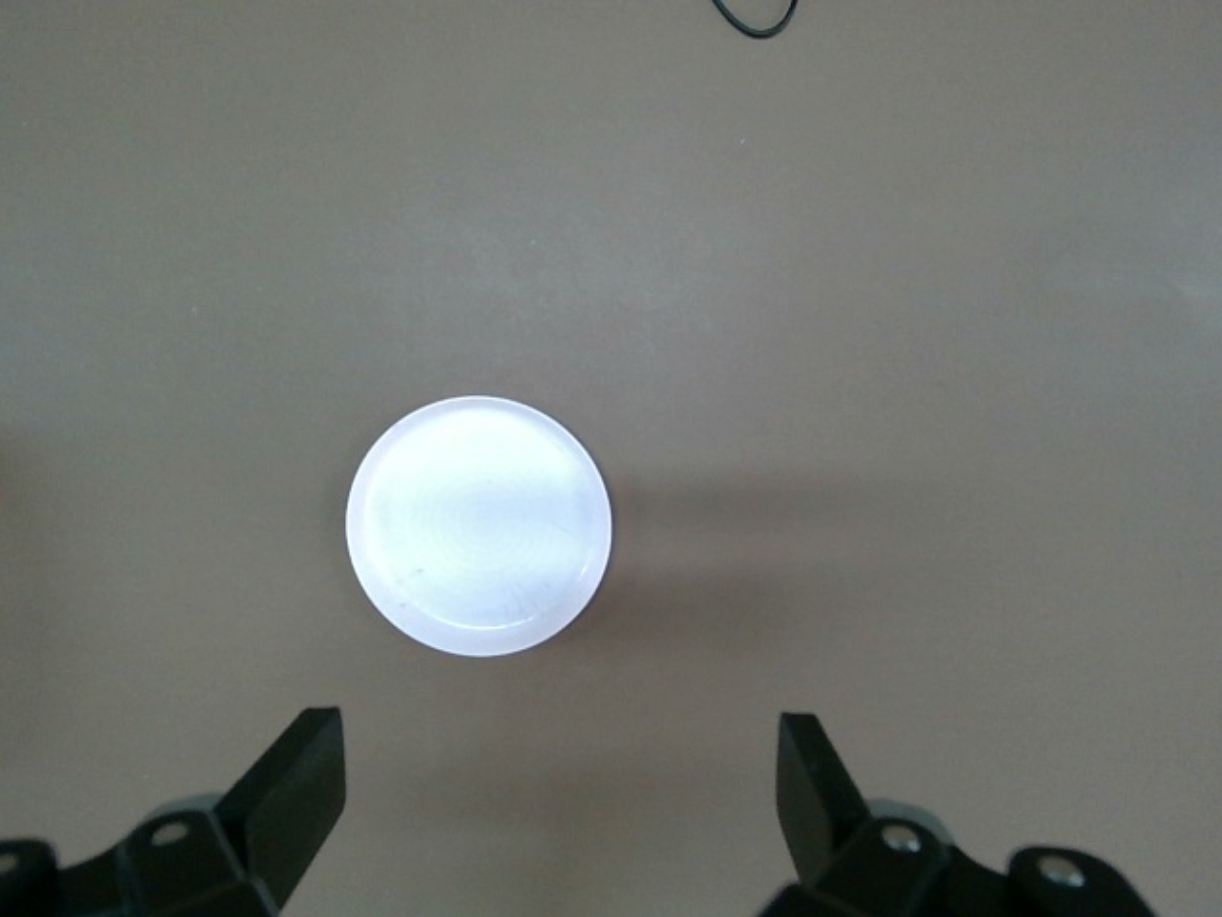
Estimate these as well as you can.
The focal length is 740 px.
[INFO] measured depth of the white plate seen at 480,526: 52.9 centimetres
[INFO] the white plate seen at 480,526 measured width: 18.6 centimetres
